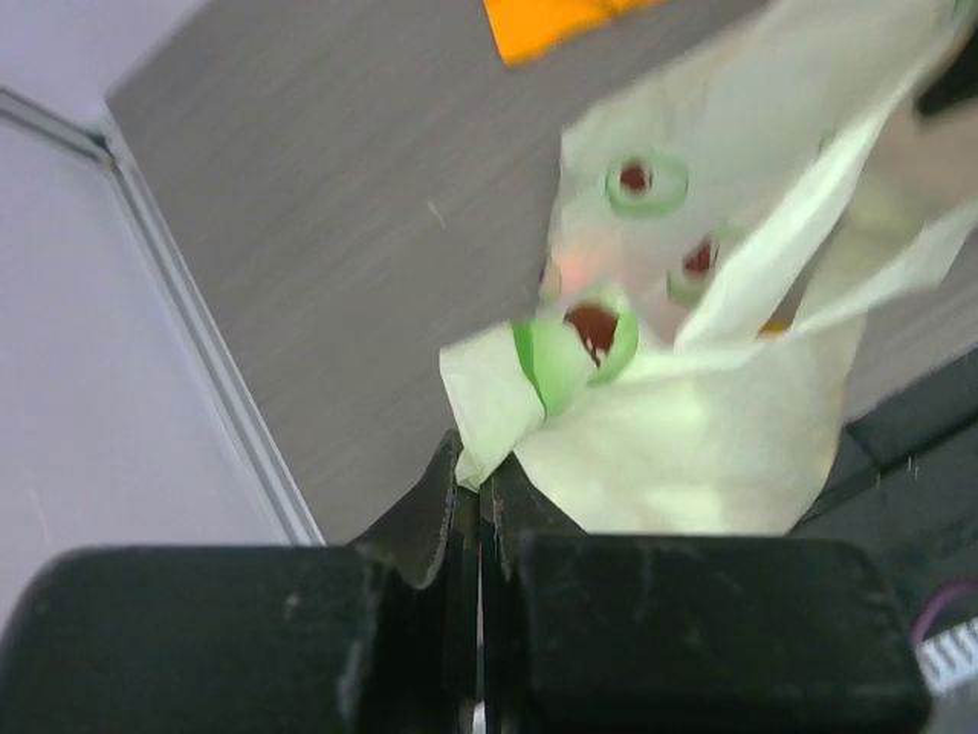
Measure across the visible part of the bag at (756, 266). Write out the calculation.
Real size ≈ 26.0 cm
Edges: (562, 152), (863, 329)
Apparent size = √((863 − 562)² + (329 − 152)²) = 349 px
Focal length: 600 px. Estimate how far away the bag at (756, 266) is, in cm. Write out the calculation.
Distance from the camera = focal length × real size / apparent size = 600 × 26.0 / 349 = 44.7 cm
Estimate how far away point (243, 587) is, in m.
0.033
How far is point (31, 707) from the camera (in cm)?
2.9
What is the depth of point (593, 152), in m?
0.470
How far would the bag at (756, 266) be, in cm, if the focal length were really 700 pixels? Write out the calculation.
Distance from the camera = focal length × real size / apparent size = 700 × 26.0 / 349 = 52.1 cm
